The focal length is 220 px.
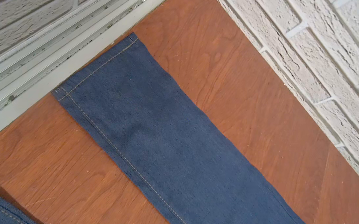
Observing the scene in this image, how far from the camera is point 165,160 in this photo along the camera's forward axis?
33.5 cm

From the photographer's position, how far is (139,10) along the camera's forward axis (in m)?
0.416

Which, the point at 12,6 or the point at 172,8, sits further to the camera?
the point at 172,8

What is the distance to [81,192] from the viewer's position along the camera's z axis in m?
0.266

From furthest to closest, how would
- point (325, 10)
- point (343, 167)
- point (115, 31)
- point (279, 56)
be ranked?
point (343, 167), point (279, 56), point (325, 10), point (115, 31)

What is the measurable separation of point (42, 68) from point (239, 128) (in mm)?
349

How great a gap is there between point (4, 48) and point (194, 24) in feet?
1.074

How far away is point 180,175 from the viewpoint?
0.341 m

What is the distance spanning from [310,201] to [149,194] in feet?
1.215

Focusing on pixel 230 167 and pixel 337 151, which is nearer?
pixel 230 167

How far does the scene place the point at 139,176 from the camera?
30.8 cm

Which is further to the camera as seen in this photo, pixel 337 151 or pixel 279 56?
pixel 337 151

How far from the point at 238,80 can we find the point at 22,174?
40.2 centimetres

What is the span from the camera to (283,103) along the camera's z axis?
52.9 centimetres

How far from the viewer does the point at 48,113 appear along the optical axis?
272mm

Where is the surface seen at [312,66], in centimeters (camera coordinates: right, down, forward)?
(29.3, -9.4, 50.0)

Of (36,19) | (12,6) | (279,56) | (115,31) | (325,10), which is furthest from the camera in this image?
(279,56)

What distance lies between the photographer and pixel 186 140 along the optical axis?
364mm

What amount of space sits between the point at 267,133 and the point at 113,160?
0.325 meters

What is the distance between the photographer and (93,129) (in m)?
0.294

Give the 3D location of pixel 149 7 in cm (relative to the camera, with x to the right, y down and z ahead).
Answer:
(-6.1, -18.9, 42.7)

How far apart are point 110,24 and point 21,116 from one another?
0.208 meters

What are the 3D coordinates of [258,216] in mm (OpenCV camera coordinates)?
(140, 174, 397)
